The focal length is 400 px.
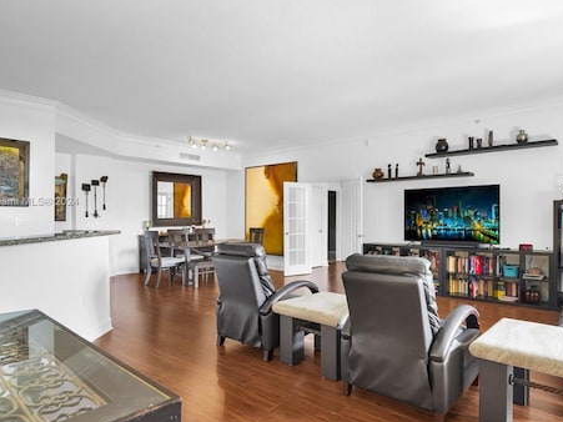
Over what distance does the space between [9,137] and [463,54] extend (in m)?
5.40

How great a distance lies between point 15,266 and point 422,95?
15.5 ft

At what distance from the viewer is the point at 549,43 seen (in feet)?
11.1

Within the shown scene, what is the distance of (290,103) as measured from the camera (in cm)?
547

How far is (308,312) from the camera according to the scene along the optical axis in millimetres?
3077

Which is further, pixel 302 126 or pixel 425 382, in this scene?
pixel 302 126

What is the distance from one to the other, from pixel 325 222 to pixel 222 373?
245 inches

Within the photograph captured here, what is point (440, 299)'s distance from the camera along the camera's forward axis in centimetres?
575

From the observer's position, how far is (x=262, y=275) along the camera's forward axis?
11.6ft

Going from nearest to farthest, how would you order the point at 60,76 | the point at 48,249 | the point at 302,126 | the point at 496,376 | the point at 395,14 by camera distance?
the point at 496,376
the point at 395,14
the point at 48,249
the point at 60,76
the point at 302,126

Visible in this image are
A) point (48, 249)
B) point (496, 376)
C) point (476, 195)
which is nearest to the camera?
point (496, 376)

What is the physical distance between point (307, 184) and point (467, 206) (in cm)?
343

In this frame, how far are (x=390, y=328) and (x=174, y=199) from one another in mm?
7832

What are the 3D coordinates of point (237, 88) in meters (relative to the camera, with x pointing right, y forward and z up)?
(-0.52, 4.88, 1.50)

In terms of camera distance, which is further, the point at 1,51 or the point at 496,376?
the point at 1,51

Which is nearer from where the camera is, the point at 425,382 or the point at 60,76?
the point at 425,382

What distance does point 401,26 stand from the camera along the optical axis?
314 cm

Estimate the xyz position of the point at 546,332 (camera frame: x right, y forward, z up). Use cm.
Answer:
(159, 225, -73)

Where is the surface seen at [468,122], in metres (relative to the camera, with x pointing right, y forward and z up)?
(2.96, 5.99, 1.39)

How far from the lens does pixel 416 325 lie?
2.30m

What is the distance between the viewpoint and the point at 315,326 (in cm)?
342

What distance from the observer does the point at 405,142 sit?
6839mm

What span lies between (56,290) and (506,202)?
570 cm
